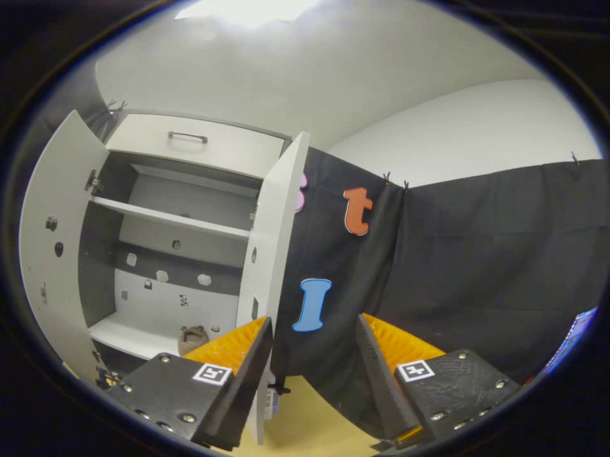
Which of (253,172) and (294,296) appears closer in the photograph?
(253,172)

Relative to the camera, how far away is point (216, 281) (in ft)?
2.212

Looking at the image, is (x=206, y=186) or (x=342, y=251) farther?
(x=342, y=251)

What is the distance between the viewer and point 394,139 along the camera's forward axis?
1909 millimetres

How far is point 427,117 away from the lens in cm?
159.7

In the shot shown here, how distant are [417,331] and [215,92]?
3158 mm

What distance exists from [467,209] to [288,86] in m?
2.292

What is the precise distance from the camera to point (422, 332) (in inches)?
26.33

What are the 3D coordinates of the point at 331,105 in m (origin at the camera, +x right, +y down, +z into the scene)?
(0.313, -1.767, 2.128)

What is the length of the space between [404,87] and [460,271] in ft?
7.376

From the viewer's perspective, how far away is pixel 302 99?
6.821 feet

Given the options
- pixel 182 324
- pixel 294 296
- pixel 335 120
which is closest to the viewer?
pixel 182 324

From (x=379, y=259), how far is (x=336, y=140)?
105.32 inches

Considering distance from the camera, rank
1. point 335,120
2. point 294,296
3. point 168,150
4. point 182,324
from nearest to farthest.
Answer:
1. point 168,150
2. point 182,324
3. point 294,296
4. point 335,120

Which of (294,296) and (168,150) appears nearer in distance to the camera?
(168,150)

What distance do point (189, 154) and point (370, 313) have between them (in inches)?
40.56

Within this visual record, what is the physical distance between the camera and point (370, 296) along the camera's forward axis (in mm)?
902

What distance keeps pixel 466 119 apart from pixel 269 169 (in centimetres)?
195.1

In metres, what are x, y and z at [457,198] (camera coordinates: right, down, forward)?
(0.764, -0.178, 0.811)

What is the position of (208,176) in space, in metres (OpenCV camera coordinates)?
(-0.266, -0.161, 0.501)

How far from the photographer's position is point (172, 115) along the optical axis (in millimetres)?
399

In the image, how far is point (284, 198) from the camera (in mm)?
254

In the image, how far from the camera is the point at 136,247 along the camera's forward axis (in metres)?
0.567
